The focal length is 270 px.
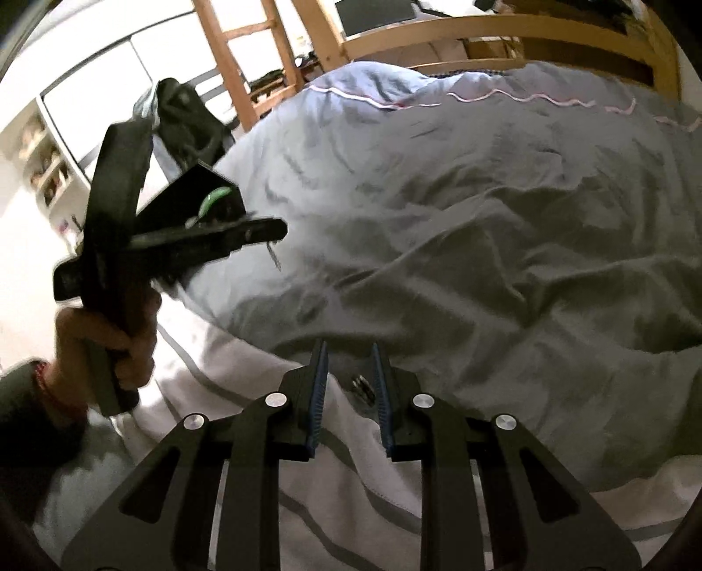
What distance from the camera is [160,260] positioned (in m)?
0.12

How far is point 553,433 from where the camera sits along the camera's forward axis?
0.09 metres

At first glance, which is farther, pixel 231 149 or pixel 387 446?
pixel 231 149

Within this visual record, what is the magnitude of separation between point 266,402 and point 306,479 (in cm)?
10.4

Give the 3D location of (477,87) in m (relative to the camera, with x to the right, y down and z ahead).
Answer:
(0.230, -0.360, 0.359)

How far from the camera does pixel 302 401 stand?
0.08 metres

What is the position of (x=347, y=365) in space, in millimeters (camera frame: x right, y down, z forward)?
(-2, 53, 173)

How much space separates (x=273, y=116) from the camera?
1.526ft

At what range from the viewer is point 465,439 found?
62 millimetres

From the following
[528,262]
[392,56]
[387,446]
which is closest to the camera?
[387,446]

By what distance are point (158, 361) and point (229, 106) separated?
7.881ft

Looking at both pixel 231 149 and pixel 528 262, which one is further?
pixel 231 149

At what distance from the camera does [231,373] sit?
199mm

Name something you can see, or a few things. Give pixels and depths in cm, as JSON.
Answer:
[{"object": "white striped sheet", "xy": [334, 496], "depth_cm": 11.9}]

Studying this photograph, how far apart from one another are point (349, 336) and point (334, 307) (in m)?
0.03

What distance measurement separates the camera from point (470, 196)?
22.3 cm

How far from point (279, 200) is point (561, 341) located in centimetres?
35.6

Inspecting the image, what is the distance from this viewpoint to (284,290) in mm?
246
